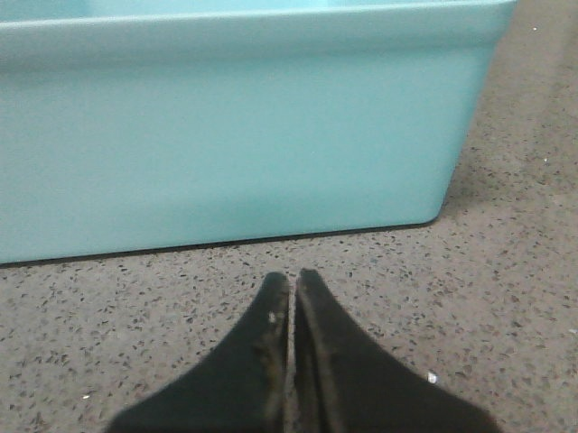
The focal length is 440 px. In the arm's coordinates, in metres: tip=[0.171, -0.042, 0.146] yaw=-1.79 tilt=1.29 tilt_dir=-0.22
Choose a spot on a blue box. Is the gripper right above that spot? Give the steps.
Blue box: at (236, 118)
Spot straight below the gripper: (281, 412)
Offset right in the picture ≈ -0.020 m
Offset up in the picture ≈ 0.075 m
Picture right, in the arm's axes = (cos(yaw), sin(yaw)) = (cos(-1.79), sin(-1.79)) = (-0.217, -0.976)
Picture up, in the arm's axes = (-sin(yaw), cos(yaw)) = (0.976, -0.217)
Move = offset right · picture right + offset up · picture up = -0.020 · (-0.217, -0.976) + 0.075 · (0.976, -0.217) = (0.078, 0.003) m
Target = tip + move = (0.171, -0.042) + (0.078, 0.003) = (0.249, -0.039) m
Length of the move = √(0.078² + 0.003²) = 0.078 m
Lined up (within 0.02 m)? 0.078 ≥ 0.02, so no
